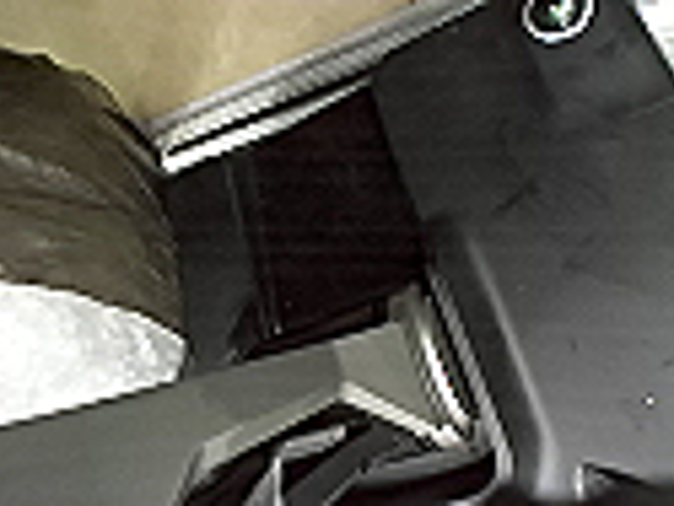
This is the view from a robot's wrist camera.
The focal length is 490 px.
How far into the scene is the spot at (x=326, y=379), counting from the camera?
Options: 36.5 cm | 24.5 cm
24.5 cm
Checking: how far is the spot at (x=180, y=481) from my camera right now?
Options: 13.4 cm | 7.0 cm
13.4 cm
Compute the depth of the spot at (x=477, y=481) in camera coordinates.
Options: 19.9 cm | 34.2 cm
34.2 cm
Tell me the distance from the camera to the spot at (x=191, y=196).
Options: 60.0 cm | 102.7 cm
60.0 cm
I want to know how far the spot at (x=531, y=255) is from the camera.
Options: 8.4 cm | 18.0 cm | 38.5 cm
38.5 cm
Give the depth of the spot at (x=611, y=148) relative to the camera.
Options: 37.2 cm | 55.3 cm
37.2 cm
